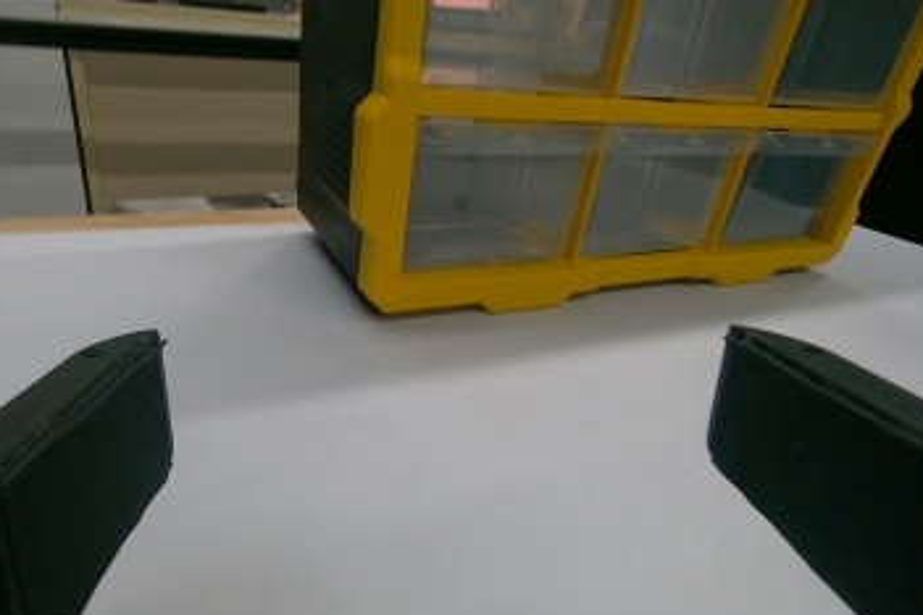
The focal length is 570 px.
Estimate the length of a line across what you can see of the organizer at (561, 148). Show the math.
True size ≈ 40.8 cm
Edge pixels: (301, 156), (879, 156)
Apparent size = 879 - 301 = 578 px
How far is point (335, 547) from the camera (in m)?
0.178
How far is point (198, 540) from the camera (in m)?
0.176
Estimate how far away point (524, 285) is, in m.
0.329
